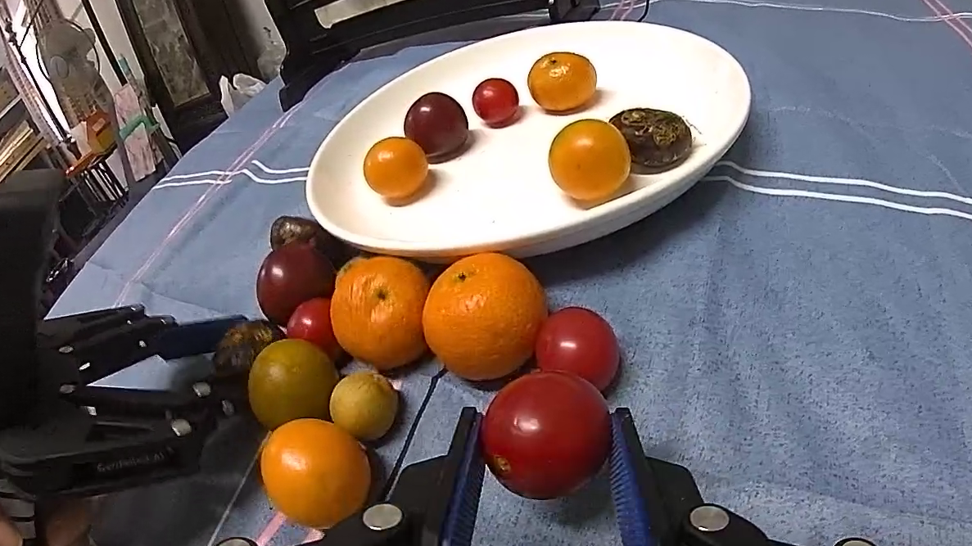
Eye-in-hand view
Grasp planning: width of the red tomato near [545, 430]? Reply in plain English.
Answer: Something like 2.9 centimeters.
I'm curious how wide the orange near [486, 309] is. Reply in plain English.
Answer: Probably around 4.0 centimeters.
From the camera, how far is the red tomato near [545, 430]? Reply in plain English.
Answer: About 10.5 centimeters.
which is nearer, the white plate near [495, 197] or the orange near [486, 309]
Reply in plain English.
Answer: The orange is closest.
